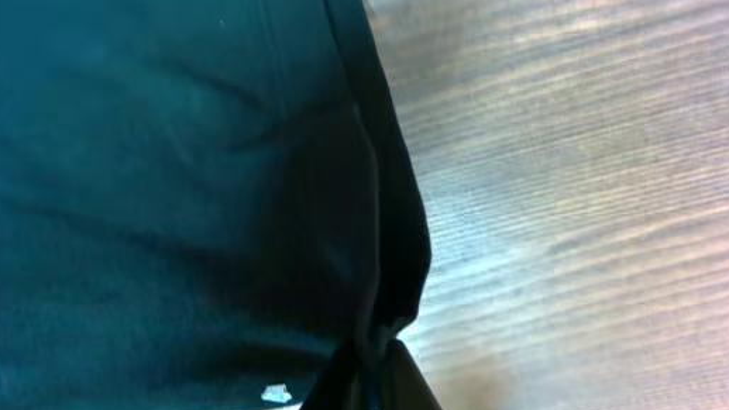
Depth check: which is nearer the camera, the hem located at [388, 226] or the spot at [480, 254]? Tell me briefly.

The closer one is the hem located at [388, 226].

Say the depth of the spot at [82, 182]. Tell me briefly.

18.2 cm from the camera.

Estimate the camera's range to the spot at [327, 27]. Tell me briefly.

Estimated at 16.3 cm.

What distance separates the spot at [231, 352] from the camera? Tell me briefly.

About 20.0 cm.

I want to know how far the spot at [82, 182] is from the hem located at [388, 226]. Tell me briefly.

I get 12.3 cm.

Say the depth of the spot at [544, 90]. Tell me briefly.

Roughly 18.3 cm from the viewpoint.

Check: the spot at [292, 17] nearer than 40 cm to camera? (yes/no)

Yes

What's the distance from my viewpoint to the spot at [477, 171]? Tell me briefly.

Close to 20.0 cm.

